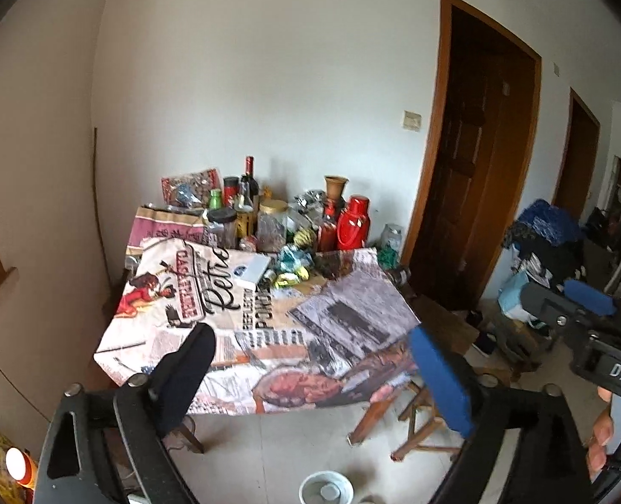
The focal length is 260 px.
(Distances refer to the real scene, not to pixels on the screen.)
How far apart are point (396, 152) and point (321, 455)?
1.359m

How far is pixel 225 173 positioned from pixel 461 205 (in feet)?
5.485

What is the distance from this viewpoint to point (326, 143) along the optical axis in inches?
39.55

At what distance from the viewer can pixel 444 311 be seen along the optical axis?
1053 mm

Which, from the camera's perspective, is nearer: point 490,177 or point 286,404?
point 286,404

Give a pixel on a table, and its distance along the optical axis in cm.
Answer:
(346, 321), 58.9 cm

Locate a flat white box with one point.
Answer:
(251, 270)

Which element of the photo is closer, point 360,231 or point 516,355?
point 360,231

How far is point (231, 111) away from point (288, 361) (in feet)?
2.933

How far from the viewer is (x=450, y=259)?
74.99 inches

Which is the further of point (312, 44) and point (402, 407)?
point (402, 407)

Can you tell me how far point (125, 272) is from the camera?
3.448ft

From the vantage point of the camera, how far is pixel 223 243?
0.745 m

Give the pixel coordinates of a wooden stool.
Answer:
(419, 423)

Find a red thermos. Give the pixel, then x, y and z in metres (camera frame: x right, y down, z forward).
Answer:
(352, 227), at (0.133, -0.078, 0.812)

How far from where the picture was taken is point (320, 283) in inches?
25.16

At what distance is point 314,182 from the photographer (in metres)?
1.079

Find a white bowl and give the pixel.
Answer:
(325, 491)

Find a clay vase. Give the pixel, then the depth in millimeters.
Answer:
(336, 186), 859 millimeters

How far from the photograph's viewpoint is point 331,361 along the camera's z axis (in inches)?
19.05

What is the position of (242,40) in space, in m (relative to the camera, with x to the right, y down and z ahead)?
(-0.259, -0.812, 0.731)

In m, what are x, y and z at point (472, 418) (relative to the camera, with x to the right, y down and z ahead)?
(0.047, 0.049, 0.054)

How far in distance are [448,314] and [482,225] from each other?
948 millimetres
